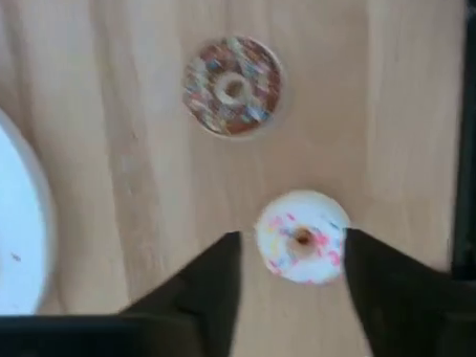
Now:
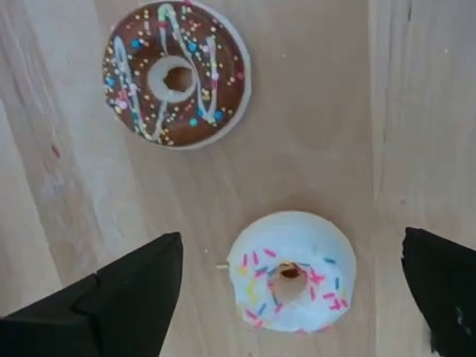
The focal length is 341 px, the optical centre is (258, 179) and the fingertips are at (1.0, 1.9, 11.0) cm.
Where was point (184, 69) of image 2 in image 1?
[239, 83]
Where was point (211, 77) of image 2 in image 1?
[260, 89]
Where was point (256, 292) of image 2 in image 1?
[278, 248]
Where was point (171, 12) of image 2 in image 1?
[238, 44]
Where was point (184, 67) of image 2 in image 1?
[240, 82]
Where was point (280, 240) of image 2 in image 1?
[296, 210]
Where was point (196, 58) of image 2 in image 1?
[252, 75]
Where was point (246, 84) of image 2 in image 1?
[283, 96]
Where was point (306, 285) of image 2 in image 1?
[314, 246]
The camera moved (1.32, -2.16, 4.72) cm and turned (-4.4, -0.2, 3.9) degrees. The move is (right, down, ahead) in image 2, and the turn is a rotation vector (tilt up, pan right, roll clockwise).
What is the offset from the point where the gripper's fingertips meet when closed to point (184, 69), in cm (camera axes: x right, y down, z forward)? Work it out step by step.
Same point in image 1: (239, 83)
Lens distortion: small
With the camera's turn undone = (239, 83) rotated by (4.4, 0.2, -3.9) degrees = (232, 56)
Parallax in x = 232 - 184 = 48 px
Pixels from centre = 232 - 258 = -26 px
Depth = (focal length × move right - pixels from centre × move ahead) / parallax = (341 × 1.32 - (-26) × 4.72) / 48 = (450.12 - (-122.72)) / 48 = 572.84 / 48 = 11.9 cm
Right of the camera = (x - centre x) × depth / focal length = (184 - 258) × 11.9 / 341 = -2.6 cm
Down from the camera = (y - centre y) × depth / focal length = (69 - 179) × 11.9 / 341 = -3.8 cm
Offset = (right, down, depth) - fingertips = (-2.6, -3.8, 11.9) - (1.0, 1.9, 11.0) = (-3.6, -5.7, 0.9) cm
Between the fingers? no
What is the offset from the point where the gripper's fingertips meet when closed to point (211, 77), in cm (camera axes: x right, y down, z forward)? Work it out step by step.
Same point in image 1: (260, 89)
Lens distortion: small
With the camera's turn undone = (260, 89) rotated by (4.4, 0.2, -3.9) degrees = (254, 60)
Parallax in x = 254 - 211 = 43 px
Pixels from centre = 254 - 258 = -4 px
Depth = (focal length × move right - pixels from centre × move ahead) / parallax = (341 × 1.32 - (-4) × 4.72) / 43 = (450.12 - (-18.88)) / 43 = 469 / 43 = 10.9 cm
Right of the camera = (x - centre x) × depth / focal length = (211 - 258) × 10.9 / 341 = -1.5 cm
Down from the camera = (y - centre y) × depth / focal length = (77 - 179) × 10.9 / 341 = -3.3 cm
Offset = (right, down, depth) - fingertips = (-1.5, -3.3, 10.9) - (1.0, 1.9, 11.0) = (-2.5, -5.2, -0.1) cm
Between the fingers? no
